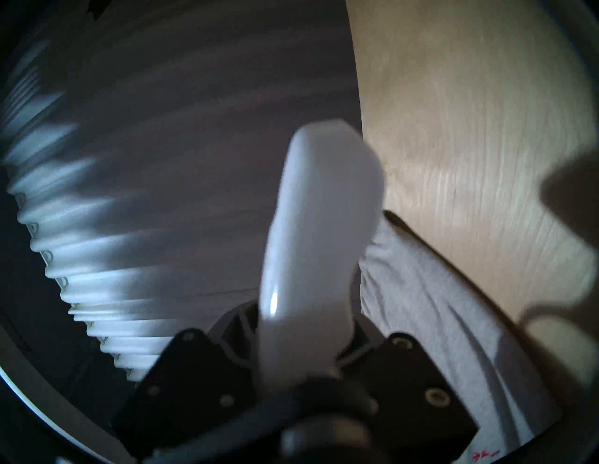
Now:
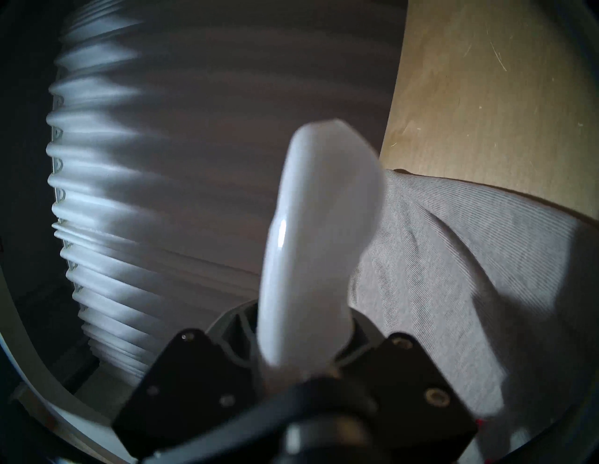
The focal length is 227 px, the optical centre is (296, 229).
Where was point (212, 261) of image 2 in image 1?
[230, 289]
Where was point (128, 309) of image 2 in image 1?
hidden
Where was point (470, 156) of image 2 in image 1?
[470, 255]
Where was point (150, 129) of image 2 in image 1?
[120, 193]
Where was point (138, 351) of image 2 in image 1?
hidden
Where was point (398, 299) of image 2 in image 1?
[428, 345]
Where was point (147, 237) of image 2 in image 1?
[162, 290]
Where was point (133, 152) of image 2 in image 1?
[115, 218]
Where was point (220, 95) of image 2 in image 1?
[175, 136]
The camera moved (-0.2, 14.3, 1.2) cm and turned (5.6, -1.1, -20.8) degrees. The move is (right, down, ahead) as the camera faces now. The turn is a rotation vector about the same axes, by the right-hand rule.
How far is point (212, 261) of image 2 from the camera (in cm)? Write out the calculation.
Match in image 1: (230, 289)
Lens distortion: small
With the camera's turn undone = (230, 289) rotated by (-5.6, 1.1, 20.8) degrees = (212, 285)
Shift in y = 285 − 261 = 24 px
Pixels from centre = 285 − 229 = 56 px
Depth = (focal length × move down − pixels from centre × move ahead) ÷ shift = (227 × 14.3 − 56 × 1.2) ÷ 24 = (3246.1 − 67.2) ÷ 24 = 3178.9 ÷ 24 = 132.5 cm
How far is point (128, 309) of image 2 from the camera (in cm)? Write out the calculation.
Match in image 1: hidden, so can't triangulate
Depth ≈ 154.2 cm
